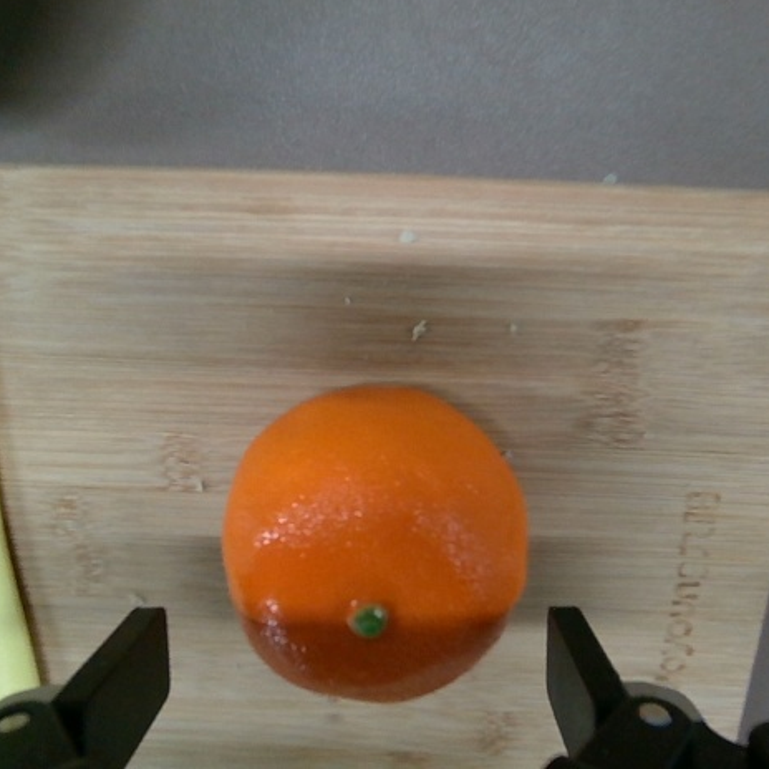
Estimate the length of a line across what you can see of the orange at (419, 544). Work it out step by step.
Real size ≈ 7.2 cm
Endpoints: (222, 544), (527, 544)
Size in pixels = 527 - 222 = 305 px
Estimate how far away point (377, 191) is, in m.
0.166
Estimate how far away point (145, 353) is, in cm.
17.8
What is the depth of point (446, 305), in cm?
17.3
